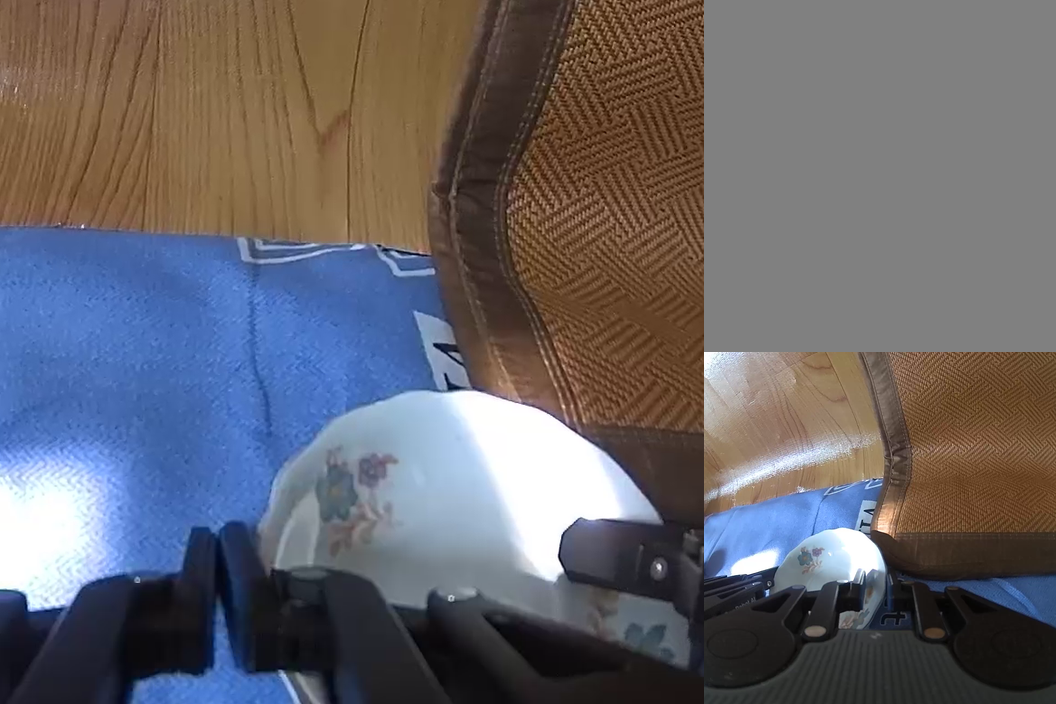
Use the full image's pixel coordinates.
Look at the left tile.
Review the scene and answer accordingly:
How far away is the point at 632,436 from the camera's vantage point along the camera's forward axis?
0.22 metres

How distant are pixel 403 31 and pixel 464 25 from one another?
0.091ft

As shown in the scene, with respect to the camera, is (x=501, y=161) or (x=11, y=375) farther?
(x=501, y=161)

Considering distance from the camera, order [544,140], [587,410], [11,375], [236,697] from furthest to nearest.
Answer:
[544,140] → [587,410] → [11,375] → [236,697]

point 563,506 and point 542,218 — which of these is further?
point 542,218

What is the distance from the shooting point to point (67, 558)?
15.3cm

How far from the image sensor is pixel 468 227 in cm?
29.7

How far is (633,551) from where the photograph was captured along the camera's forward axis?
0.474 ft

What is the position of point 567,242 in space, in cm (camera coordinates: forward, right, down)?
(30.4, 10.2, -5.1)

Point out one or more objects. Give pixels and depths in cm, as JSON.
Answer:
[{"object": "white floral plate", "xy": [448, 480], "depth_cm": 18.0}]

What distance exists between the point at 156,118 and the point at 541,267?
0.18m

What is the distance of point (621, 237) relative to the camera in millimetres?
309

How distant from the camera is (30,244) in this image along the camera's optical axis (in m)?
0.23

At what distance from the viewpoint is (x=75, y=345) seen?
20.4 centimetres

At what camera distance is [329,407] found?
210 millimetres

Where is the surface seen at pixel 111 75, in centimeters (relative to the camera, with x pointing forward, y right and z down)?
(26.7, -10.1, -12.4)

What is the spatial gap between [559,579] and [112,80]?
26.0cm

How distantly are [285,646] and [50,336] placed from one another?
14.8 cm
